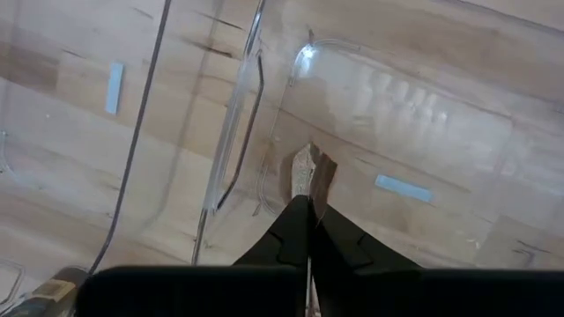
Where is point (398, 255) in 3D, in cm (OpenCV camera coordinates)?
(2.6, 2.1, 6.3)

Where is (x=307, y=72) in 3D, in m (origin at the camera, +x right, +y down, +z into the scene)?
(0.018, -0.065, 0.211)

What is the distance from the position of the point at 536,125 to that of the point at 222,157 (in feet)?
0.772

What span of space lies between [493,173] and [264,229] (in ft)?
0.602

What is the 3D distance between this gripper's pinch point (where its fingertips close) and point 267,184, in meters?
0.125

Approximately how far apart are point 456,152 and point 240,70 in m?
0.175

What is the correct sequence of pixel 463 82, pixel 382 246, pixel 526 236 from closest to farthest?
pixel 382 246 → pixel 463 82 → pixel 526 236

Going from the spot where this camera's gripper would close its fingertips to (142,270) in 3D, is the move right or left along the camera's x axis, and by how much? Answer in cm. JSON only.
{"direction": "left", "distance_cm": 2.8}

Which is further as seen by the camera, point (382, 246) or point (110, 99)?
point (110, 99)

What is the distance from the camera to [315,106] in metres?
0.215

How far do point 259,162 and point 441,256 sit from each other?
0.168 metres

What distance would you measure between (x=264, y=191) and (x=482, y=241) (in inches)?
7.10

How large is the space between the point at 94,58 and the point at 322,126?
184 millimetres

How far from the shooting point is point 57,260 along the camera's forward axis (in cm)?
26.4

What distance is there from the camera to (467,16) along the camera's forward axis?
194 mm

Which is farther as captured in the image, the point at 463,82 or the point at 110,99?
the point at 110,99

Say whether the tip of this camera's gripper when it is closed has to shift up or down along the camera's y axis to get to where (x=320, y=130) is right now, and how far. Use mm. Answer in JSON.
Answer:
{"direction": "up", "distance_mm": 41}

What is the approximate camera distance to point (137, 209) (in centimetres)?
24.6

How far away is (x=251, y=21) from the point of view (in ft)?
0.675

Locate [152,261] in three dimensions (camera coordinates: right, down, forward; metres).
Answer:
(-0.117, 0.091, 0.256)

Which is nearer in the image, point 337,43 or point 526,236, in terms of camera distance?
point 337,43

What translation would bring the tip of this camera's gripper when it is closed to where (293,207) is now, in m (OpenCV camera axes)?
(-0.007, -0.004, -0.017)

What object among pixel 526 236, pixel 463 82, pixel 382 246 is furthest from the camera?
pixel 526 236

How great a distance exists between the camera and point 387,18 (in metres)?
0.198

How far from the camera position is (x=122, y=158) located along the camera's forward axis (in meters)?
0.236

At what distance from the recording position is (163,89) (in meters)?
0.221

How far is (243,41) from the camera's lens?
20.9cm
